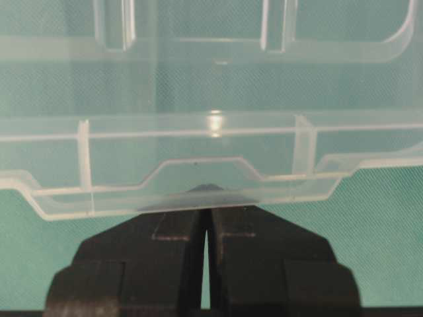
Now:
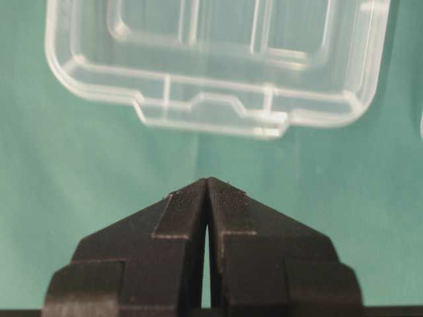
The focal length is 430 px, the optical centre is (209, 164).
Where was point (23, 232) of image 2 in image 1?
out of view
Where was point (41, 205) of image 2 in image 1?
out of view
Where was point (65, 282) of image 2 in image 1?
on the gripper
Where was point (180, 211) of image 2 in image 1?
on the gripper
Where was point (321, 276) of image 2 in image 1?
on the gripper
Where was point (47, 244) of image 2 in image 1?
out of view
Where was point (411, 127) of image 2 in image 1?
out of view
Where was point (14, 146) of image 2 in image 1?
out of view
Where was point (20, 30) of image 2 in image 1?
out of view
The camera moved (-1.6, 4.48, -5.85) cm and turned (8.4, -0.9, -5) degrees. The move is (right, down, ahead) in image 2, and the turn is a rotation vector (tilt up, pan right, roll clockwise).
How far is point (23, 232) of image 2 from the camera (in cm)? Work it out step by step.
Same point in image 1: out of view, so can't triangulate
Depth ≈ 26.5 cm
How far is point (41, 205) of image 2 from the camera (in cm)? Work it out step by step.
Same point in image 1: out of view, so can't triangulate
Depth ≈ 26.3 cm
